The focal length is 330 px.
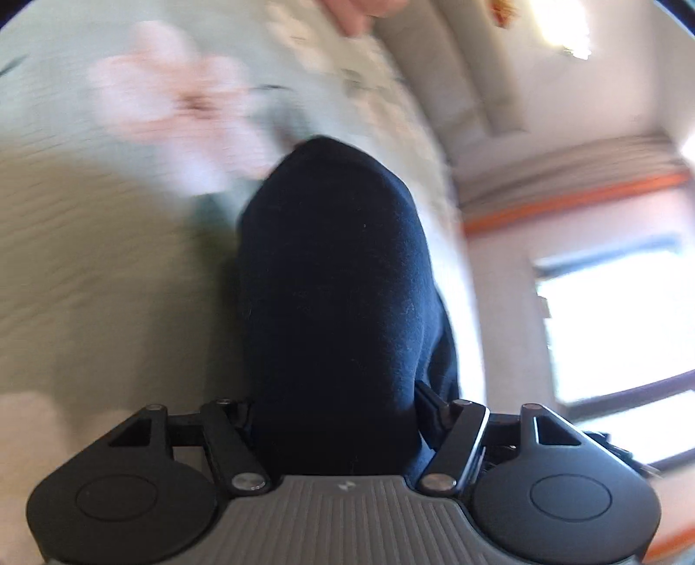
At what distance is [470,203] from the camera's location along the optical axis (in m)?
2.114

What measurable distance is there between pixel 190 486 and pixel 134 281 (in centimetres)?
17.0

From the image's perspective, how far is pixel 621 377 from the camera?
1.571 meters

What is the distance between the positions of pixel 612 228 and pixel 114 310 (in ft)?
8.267

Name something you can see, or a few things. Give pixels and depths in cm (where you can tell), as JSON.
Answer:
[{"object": "window", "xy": [608, 329]}, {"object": "pale green floral bedspread", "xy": [86, 244], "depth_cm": 14.8}, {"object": "large navy blue garment", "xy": [334, 278]}]

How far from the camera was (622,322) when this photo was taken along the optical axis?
63.91 inches

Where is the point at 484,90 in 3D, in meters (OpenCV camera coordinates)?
(0.760, -1.227, 1.390)

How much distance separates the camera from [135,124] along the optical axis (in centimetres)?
18.3

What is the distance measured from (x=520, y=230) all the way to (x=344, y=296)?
2.246m

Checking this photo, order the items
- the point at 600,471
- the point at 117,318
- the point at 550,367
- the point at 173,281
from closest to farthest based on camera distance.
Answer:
1. the point at 600,471
2. the point at 117,318
3. the point at 173,281
4. the point at 550,367

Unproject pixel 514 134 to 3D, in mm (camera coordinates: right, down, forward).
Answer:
(1143, -1209, 1789)

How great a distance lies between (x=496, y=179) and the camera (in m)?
2.056

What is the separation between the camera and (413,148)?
109.8cm

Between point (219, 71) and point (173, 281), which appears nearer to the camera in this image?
point (173, 281)

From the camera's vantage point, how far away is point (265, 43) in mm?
369

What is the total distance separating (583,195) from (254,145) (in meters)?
2.292

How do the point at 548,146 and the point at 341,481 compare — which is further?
the point at 548,146

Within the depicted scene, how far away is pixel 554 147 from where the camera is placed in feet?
5.957
